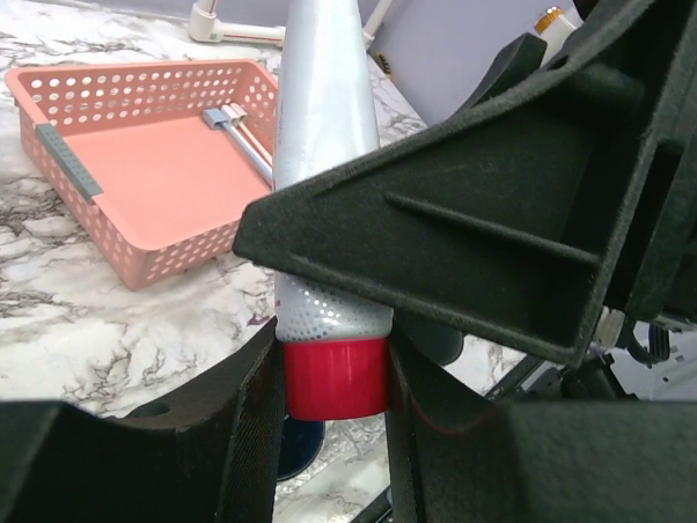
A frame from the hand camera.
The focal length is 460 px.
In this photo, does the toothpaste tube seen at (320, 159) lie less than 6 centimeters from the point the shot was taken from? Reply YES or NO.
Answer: NO
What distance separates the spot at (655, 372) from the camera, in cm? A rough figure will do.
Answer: 46 centimeters
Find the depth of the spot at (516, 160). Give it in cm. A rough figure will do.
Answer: 11 centimeters
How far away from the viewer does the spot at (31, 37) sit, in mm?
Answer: 535 millimeters
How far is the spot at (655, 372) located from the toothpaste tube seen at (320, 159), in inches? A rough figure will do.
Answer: 19 inches
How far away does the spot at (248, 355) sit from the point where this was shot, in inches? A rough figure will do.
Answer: 4 inches
